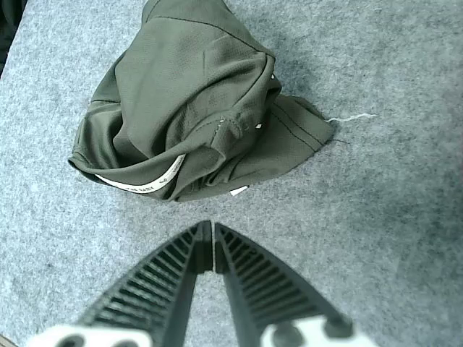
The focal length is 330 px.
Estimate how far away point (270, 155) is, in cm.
22.2
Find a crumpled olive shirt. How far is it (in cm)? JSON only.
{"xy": [189, 108], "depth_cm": 18.5}
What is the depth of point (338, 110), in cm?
22.5
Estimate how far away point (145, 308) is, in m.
0.085
